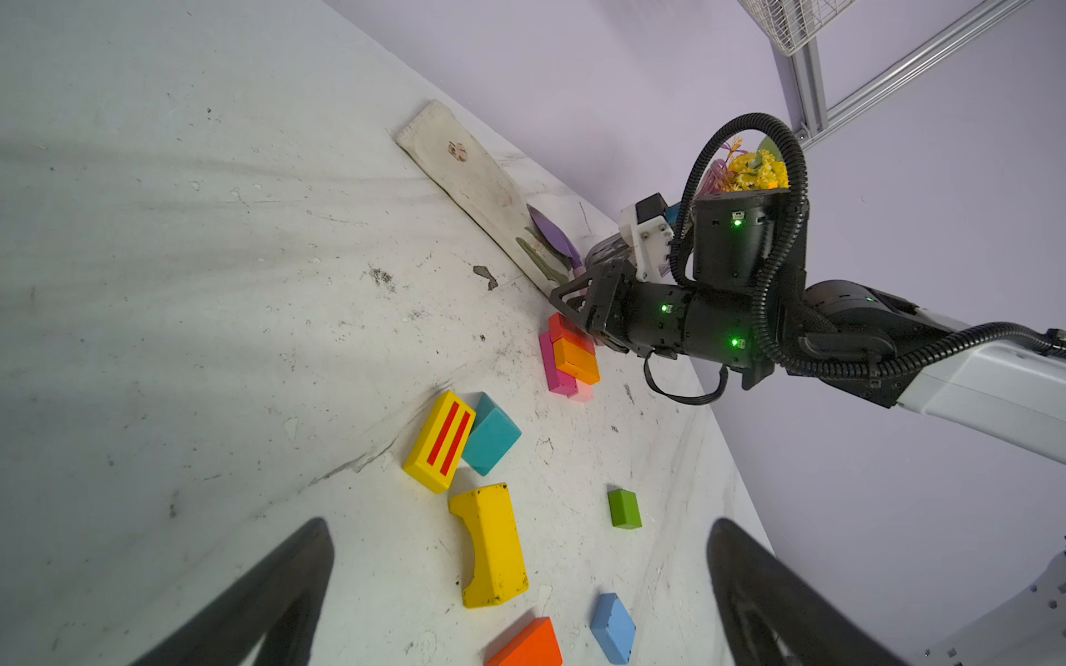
### Which is nearer to bumping into the bottom border of the picture: the green block @ (619, 498) or the pink block @ (560, 382)?
(A) the green block
(B) the pink block
A

### If a caption for this image read 'the green block @ (619, 498) is on the right, the striped block @ (435, 456) is on the left', would the caption contain an error?
(A) yes
(B) no
B

